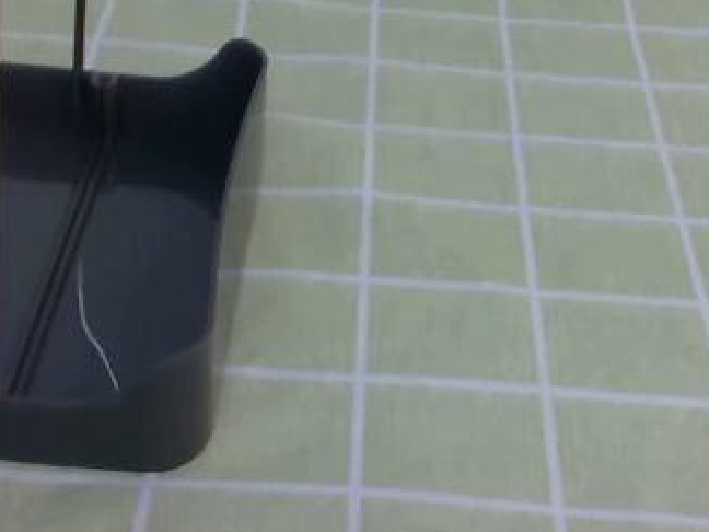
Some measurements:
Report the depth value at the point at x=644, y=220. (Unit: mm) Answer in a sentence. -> The camera sees the point at x=644, y=220 at a depth of 438 millimeters.
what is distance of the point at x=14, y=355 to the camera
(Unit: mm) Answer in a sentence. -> The point at x=14, y=355 lies at roughly 362 millimeters from the camera.
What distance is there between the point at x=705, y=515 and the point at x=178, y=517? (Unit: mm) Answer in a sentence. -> The distance from the point at x=705, y=515 to the point at x=178, y=517 is 135 millimeters.
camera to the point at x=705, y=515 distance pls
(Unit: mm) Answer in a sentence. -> Looking through the camera, the point at x=705, y=515 is about 343 millimeters away.
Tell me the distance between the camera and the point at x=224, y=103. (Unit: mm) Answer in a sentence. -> From the viewpoint of this photo, the point at x=224, y=103 is 417 millimeters away.
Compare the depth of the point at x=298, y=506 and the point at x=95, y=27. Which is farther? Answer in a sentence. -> Checking the point at x=298, y=506 against the point at x=95, y=27, the farther from the camera turns out to be the point at x=95, y=27.
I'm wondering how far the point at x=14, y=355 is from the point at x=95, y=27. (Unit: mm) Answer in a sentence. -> The 3D distance between the point at x=95, y=27 and the point at x=14, y=355 comes to 174 millimeters.
